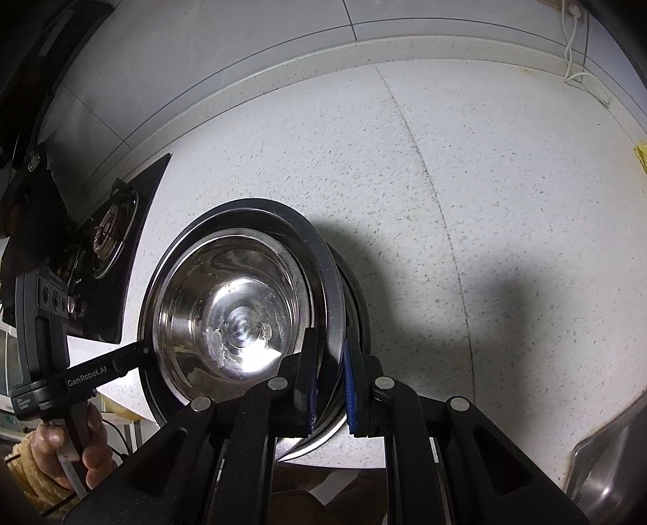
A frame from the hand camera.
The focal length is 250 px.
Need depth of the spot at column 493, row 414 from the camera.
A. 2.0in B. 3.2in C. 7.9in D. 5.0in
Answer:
D
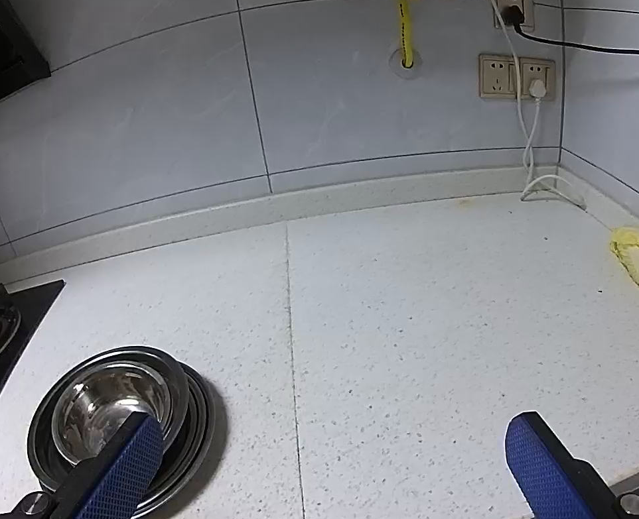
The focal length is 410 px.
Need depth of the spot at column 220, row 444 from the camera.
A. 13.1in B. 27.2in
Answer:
A
